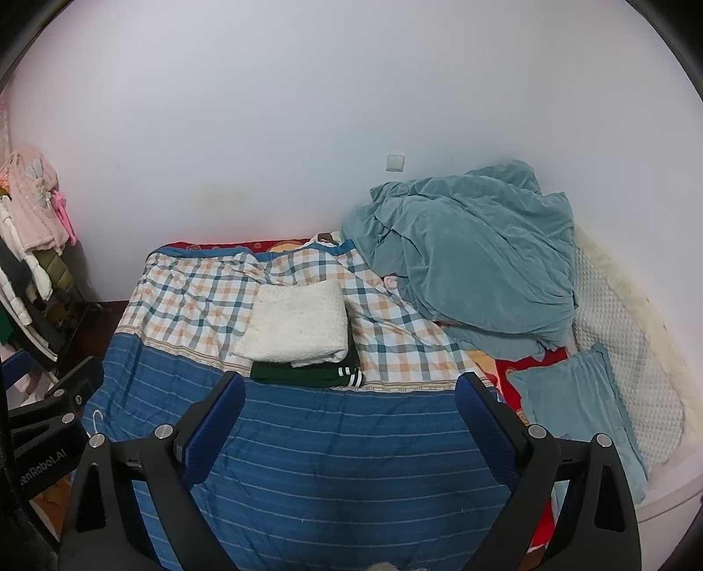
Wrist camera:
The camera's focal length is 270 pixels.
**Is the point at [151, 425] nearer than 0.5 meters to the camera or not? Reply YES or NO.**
NO

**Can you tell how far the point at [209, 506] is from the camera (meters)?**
The depth is 0.534 meters.

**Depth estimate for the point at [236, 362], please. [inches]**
It's about 36.4 inches away.

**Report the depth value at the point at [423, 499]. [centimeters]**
I'd say 61.8 centimeters.

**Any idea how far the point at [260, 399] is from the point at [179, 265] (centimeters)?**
I get 93.0 centimeters.

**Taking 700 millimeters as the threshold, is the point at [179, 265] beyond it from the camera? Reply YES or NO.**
YES

